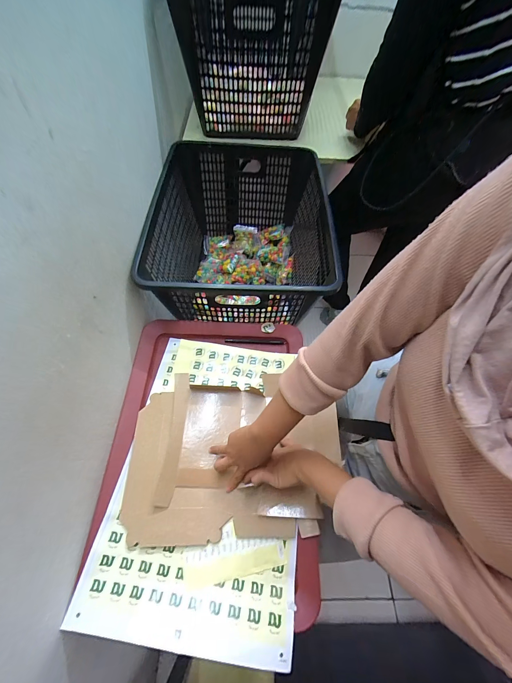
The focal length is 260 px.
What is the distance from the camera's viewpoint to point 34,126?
29.8 cm

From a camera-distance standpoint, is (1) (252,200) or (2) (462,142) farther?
(1) (252,200)

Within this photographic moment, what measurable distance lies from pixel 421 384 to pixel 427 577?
167mm

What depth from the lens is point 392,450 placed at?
338 mm

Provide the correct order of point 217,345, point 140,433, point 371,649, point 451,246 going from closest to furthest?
point 451,246
point 140,433
point 217,345
point 371,649

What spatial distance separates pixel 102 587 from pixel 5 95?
0.637m

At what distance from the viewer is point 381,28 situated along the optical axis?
1090mm

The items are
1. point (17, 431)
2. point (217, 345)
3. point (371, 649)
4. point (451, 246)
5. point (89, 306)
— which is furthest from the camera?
point (371, 649)

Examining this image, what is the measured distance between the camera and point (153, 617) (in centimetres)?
38.2

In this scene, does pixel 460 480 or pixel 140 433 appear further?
pixel 140 433

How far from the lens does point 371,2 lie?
0.917m

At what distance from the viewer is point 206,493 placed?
466 mm

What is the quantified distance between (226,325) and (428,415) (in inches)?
17.47

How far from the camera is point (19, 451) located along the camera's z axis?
0.936 feet

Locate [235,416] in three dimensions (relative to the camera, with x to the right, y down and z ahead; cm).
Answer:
(-4.1, 15.1, 52.9)

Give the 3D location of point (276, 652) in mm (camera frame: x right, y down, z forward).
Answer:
(29, 432, 365)

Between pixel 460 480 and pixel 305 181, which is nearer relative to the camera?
pixel 460 480

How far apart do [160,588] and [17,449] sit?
0.311 m

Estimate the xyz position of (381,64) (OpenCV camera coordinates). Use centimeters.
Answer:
(25.7, -56.6, 53.6)

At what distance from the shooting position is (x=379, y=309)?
0.837 ft

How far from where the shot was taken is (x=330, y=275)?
1008mm

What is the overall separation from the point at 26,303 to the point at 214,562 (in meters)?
0.459

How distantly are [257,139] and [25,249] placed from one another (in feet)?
2.619
